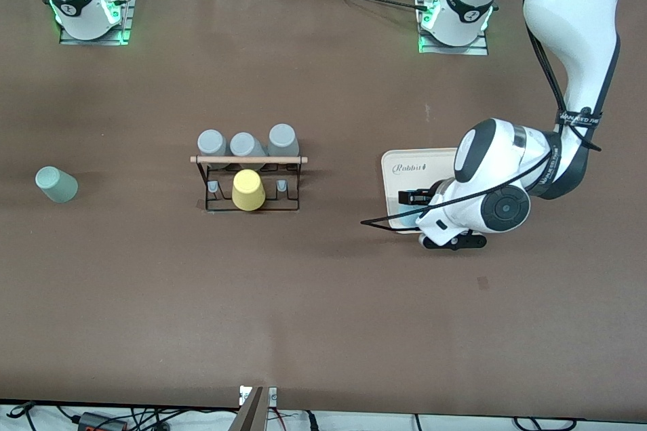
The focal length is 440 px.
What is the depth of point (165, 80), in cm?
123.1
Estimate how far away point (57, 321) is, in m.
1.021
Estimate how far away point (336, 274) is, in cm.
105.6
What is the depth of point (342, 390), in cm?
97.0
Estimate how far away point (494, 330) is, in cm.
101.0
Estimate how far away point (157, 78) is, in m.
1.235
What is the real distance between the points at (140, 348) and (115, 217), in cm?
32.3
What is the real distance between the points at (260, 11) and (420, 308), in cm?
92.3
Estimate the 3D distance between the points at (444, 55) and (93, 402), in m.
1.256
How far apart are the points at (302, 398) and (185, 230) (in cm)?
46.9
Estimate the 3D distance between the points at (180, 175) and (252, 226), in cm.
23.1
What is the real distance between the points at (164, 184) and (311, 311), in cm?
48.2
